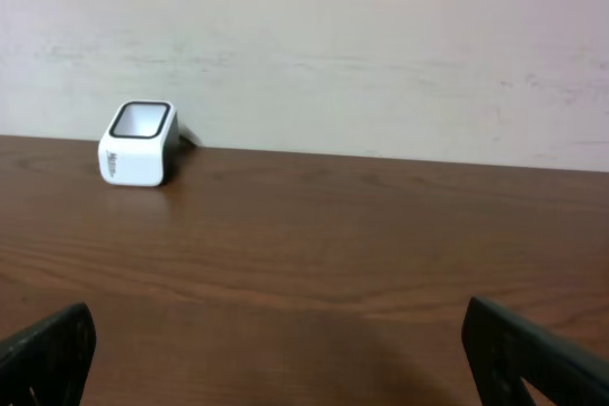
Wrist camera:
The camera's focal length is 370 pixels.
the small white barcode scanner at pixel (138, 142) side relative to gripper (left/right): Left.
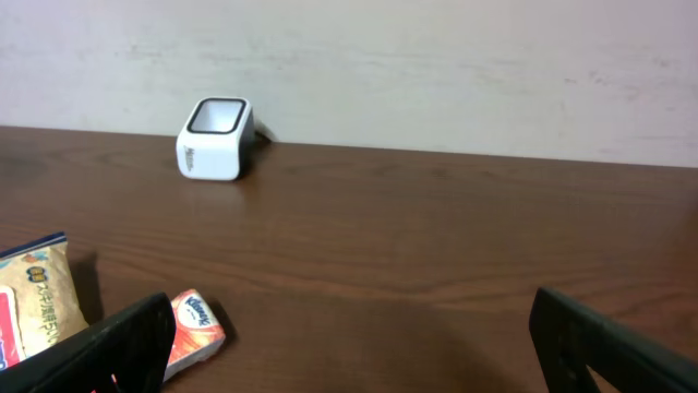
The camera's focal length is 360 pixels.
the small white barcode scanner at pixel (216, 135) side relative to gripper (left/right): Left.
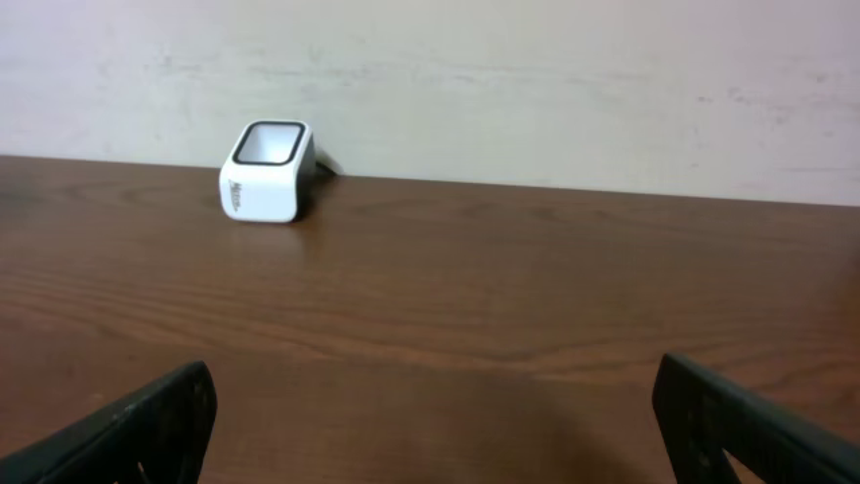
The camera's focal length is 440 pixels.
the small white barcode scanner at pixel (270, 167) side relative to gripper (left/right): Left.
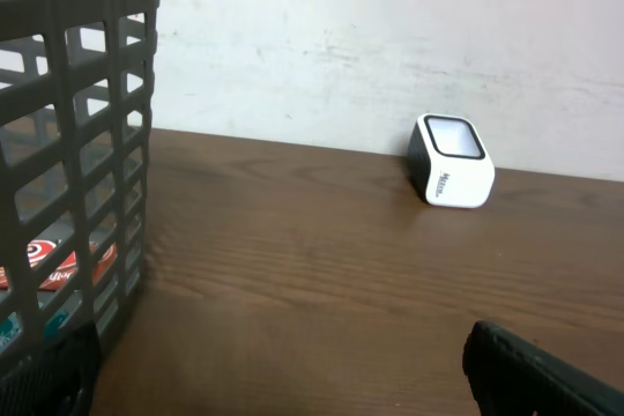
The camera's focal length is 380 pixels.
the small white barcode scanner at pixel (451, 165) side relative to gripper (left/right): Right.
